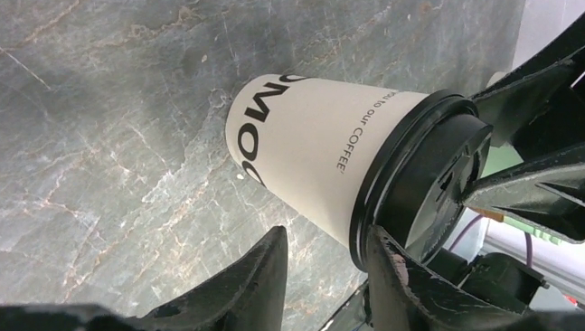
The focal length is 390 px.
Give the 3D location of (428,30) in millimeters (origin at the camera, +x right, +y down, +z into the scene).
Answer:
(120, -119, 339)

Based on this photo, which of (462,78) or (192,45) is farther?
(462,78)

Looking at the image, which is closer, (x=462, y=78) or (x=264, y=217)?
(x=264, y=217)

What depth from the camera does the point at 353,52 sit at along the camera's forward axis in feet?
0.91

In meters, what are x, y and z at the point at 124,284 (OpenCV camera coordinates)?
(-0.088, 0.063, 0.212)

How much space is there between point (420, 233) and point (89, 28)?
15.5 centimetres

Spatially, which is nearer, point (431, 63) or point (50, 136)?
point (50, 136)

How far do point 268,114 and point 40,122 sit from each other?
0.10 m

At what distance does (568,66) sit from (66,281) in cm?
27.5

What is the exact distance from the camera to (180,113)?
0.20 m

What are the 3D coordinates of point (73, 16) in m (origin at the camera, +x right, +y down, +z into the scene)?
(-0.081, -0.056, 0.157)

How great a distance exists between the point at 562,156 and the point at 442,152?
6.2 centimetres

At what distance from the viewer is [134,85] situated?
181 millimetres

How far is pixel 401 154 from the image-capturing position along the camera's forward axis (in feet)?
0.49

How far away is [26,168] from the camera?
163 mm

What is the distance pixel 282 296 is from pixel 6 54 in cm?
12.8

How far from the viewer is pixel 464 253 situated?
709mm

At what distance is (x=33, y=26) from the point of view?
15.0 centimetres

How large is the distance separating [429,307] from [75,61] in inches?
6.22

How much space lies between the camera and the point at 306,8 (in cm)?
23.4

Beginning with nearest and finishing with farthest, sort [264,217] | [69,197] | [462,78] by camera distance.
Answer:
[69,197] < [264,217] < [462,78]

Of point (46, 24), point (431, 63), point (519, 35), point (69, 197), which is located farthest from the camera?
point (519, 35)

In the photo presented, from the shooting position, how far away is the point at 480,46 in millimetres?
433
